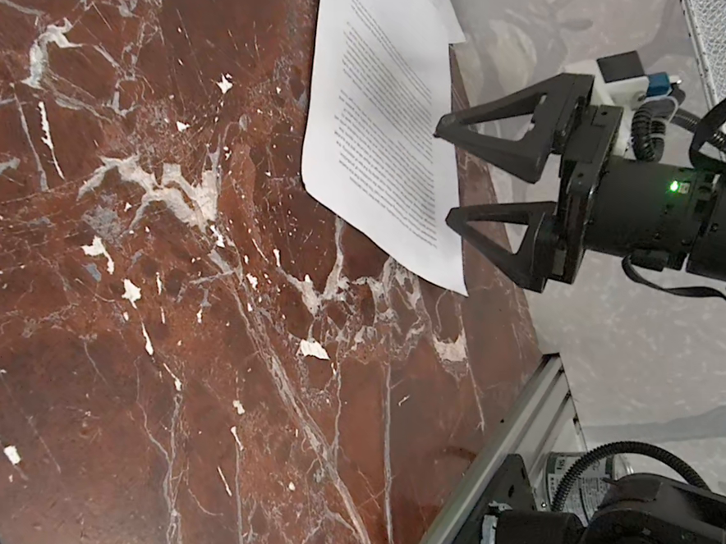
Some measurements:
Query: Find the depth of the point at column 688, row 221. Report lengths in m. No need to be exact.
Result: 0.37
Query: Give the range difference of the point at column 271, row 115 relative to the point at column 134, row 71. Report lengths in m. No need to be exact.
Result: 0.09
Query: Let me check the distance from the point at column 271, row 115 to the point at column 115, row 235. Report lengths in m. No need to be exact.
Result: 0.15
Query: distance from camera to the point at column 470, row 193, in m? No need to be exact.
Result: 0.62
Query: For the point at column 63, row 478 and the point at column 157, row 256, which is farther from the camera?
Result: point at column 157, row 256
